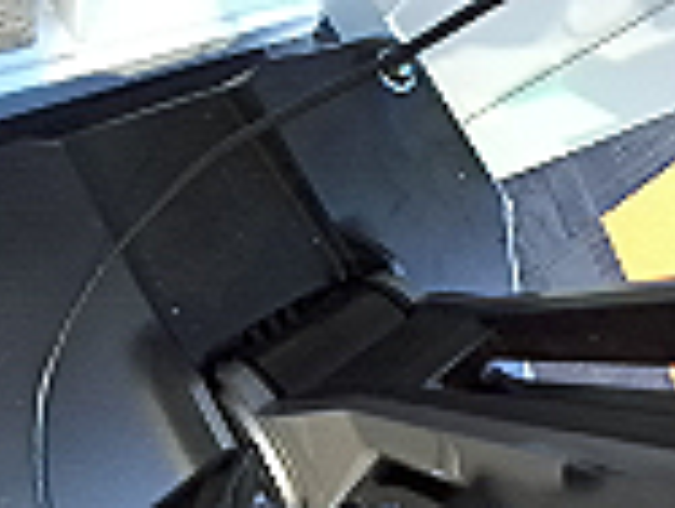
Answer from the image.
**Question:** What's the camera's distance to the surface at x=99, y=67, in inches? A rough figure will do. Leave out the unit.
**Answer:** 25

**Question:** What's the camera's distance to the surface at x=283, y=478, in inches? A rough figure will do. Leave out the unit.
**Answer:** 13

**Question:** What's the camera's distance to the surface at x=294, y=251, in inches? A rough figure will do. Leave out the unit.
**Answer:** 20

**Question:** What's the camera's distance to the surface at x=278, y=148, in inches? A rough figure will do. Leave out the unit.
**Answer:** 20

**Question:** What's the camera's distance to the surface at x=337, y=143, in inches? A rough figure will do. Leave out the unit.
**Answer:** 21

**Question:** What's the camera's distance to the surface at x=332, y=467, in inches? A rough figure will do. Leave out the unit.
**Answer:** 11

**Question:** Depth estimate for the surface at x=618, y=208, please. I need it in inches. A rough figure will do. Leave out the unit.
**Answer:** 46

